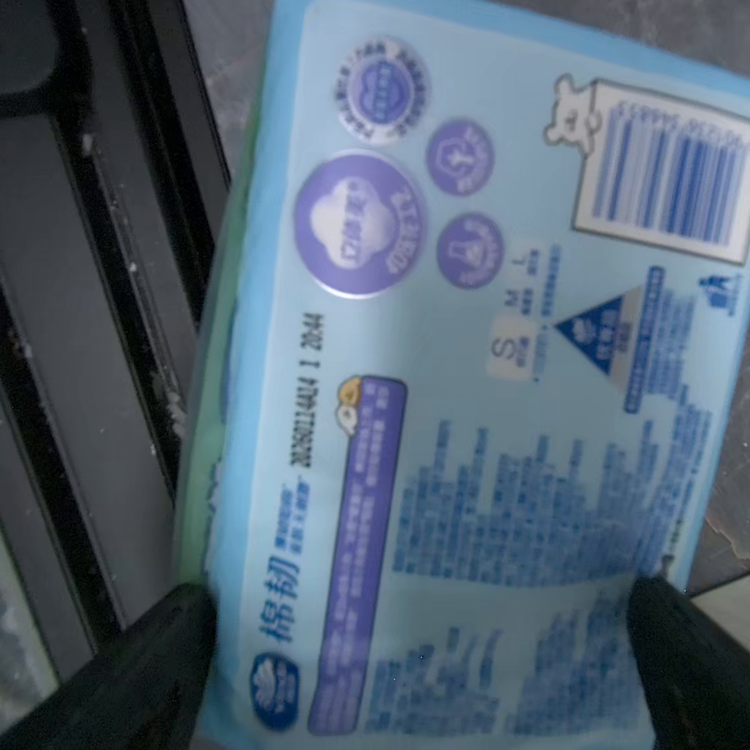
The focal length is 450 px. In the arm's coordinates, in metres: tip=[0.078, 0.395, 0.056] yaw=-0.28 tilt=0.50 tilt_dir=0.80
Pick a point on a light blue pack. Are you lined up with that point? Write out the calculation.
Light blue pack: pixel (484, 287)
Where the gripper would land: (422, 603)
Offset right in the picture ≈ 0.005 m
Offset up in the picture ≈ 0.061 m
Picture right, in the arm's axes = (cos(yaw), sin(yaw)) = (cos(-0.28), sin(-0.28)) = (0.961, -0.276)
Picture up, in the arm's axes = (-sin(yaw), cos(yaw)) = (0.276, 0.961)
Move = offset right × picture right + offset up × picture up = 0.005 × (0.961, -0.276) + 0.061 × (0.276, 0.961) = (0.022, 0.057) m
Target = tip + move = (0.078, 0.395) + (0.022, 0.057) = (0.100, 0.452) m
Distance to move = √(0.022² + 0.057²) = 0.061 m
Lined up (within 0.02 m)? 0.061 ≥ 0.02, so no
